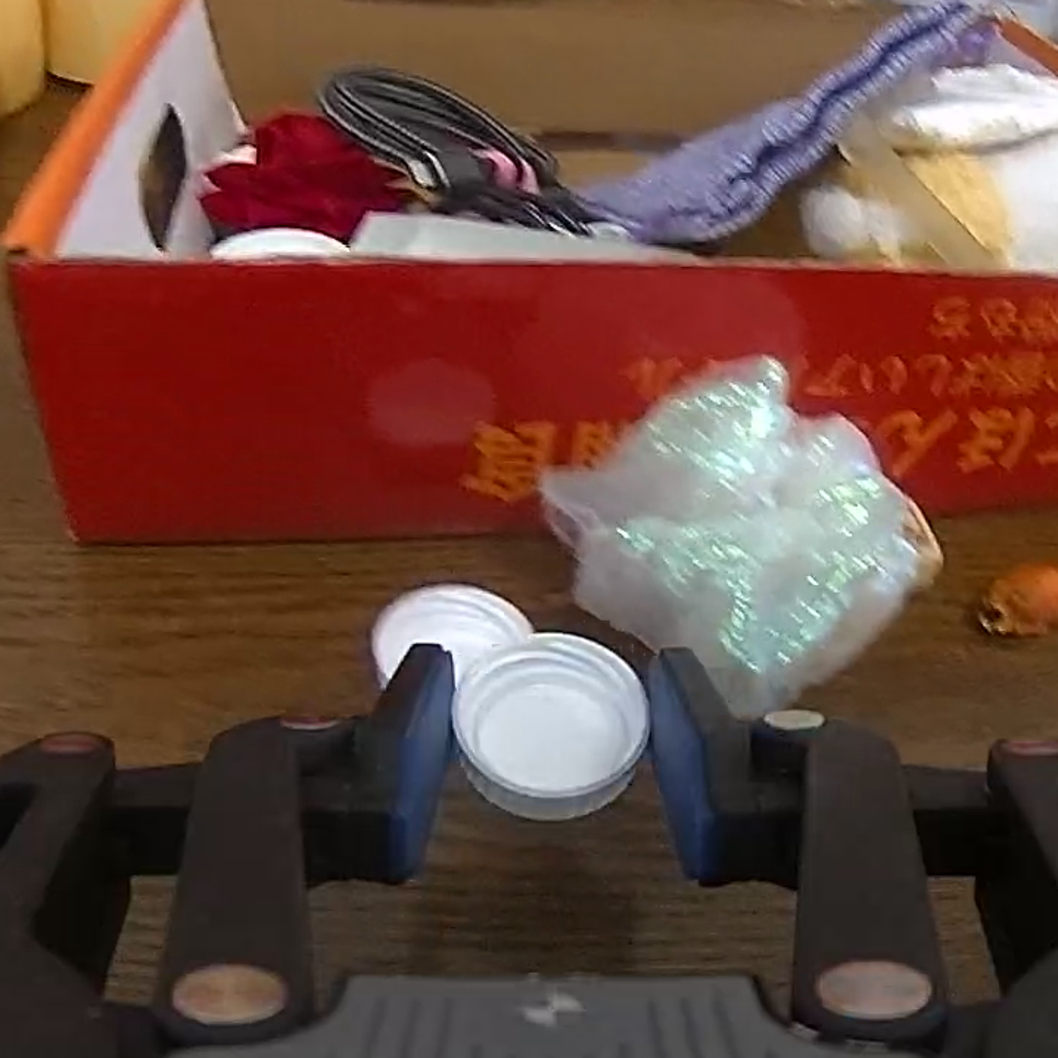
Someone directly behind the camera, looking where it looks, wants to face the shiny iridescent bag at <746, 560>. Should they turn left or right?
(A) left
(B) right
(B) right
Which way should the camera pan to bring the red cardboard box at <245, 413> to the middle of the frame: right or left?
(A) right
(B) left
(B) left
